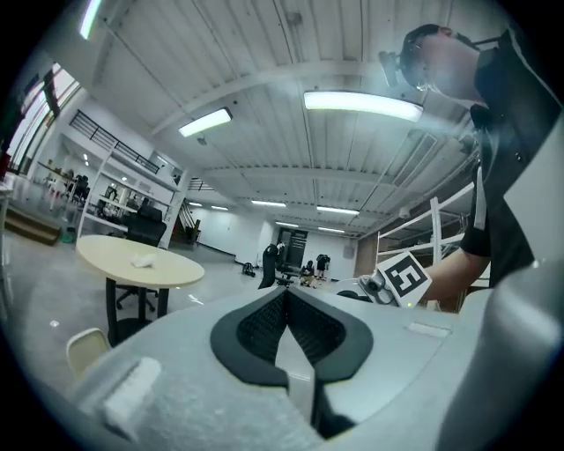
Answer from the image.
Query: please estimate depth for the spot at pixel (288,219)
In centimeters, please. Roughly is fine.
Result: 606 centimeters.
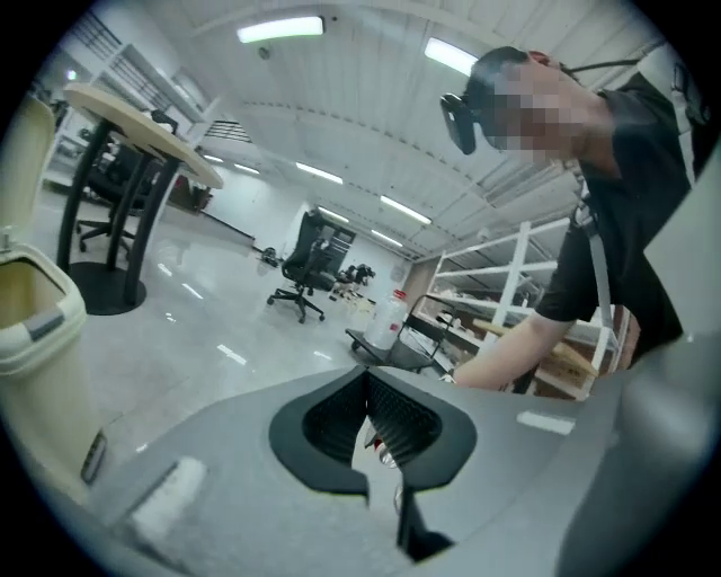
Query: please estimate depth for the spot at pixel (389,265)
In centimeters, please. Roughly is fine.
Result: 637 centimeters.
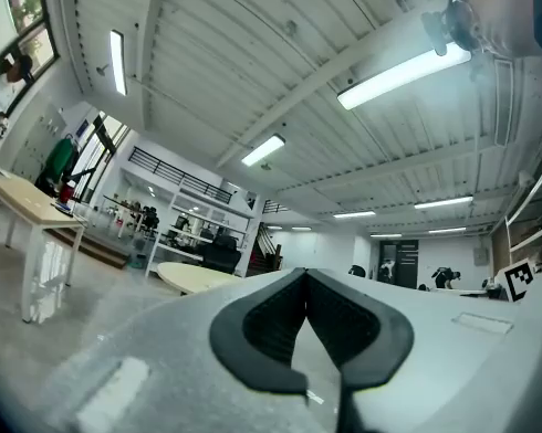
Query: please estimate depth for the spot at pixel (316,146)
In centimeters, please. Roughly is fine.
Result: 255 centimeters.
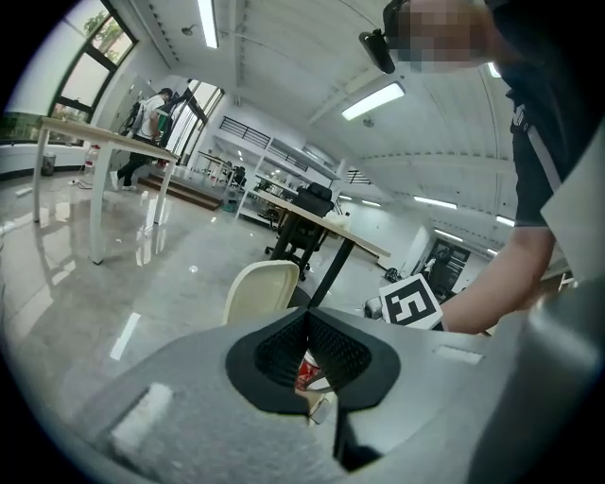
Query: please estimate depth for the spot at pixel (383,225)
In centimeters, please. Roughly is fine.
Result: 521 centimeters.
